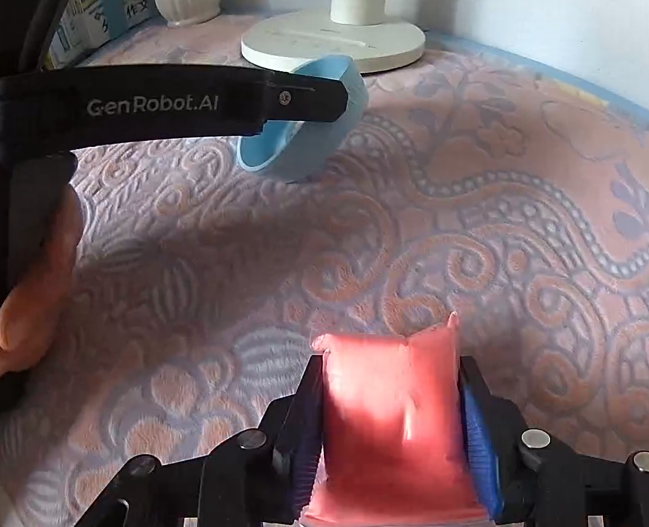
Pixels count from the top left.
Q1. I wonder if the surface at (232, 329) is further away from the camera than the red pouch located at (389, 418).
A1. yes

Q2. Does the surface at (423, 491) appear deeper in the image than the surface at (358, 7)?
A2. no

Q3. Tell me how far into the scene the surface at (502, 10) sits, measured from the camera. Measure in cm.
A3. approximately 27.4 centimetres

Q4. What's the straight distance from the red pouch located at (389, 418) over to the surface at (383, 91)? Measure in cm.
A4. approximately 20.5 centimetres

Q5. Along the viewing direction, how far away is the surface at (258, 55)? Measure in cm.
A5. approximately 24.9 centimetres

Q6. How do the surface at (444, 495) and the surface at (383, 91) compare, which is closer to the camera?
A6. the surface at (444, 495)

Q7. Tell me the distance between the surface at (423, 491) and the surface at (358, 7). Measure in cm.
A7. approximately 34.1 centimetres

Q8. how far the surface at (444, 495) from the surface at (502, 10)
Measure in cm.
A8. approximately 38.4 centimetres

